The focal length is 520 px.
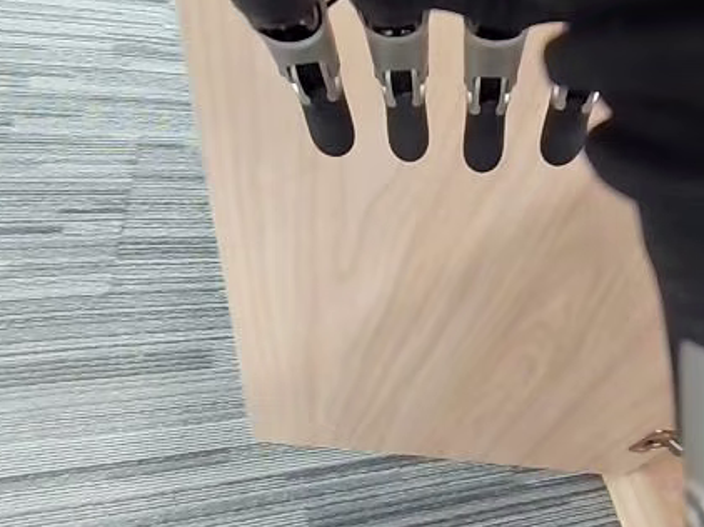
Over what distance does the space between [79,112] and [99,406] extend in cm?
46.5

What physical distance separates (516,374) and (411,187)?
231mm

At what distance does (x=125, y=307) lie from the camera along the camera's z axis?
0.652m

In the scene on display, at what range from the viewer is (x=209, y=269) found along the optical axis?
0.699 metres

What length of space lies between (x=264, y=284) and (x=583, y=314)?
215 millimetres

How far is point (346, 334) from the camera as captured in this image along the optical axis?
1.225 feet

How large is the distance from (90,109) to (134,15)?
262 mm

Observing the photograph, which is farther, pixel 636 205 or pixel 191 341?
pixel 191 341

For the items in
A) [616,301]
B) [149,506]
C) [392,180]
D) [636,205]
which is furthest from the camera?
[149,506]

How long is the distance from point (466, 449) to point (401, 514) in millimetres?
95

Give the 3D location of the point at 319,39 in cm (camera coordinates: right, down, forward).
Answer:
(-0.7, -5.0, 12.0)

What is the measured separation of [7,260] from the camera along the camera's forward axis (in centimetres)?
66.8

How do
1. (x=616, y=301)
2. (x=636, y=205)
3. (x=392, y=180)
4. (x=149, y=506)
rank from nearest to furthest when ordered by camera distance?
(x=636, y=205) < (x=392, y=180) < (x=616, y=301) < (x=149, y=506)

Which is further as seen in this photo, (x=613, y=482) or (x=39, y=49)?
(x=39, y=49)

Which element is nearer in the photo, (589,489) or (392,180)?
(392,180)

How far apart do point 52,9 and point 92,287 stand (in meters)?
0.588

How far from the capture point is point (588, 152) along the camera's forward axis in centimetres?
6.6

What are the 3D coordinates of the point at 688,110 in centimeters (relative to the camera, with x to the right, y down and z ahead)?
(3.4, -1.6, 5.0)

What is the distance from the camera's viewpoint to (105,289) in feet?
2.173

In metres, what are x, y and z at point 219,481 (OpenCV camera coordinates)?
(-0.130, 0.218, 0.547)

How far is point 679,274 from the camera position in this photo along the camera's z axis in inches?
2.37

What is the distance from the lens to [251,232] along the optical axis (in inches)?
11.59

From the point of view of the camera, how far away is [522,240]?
0.946 ft
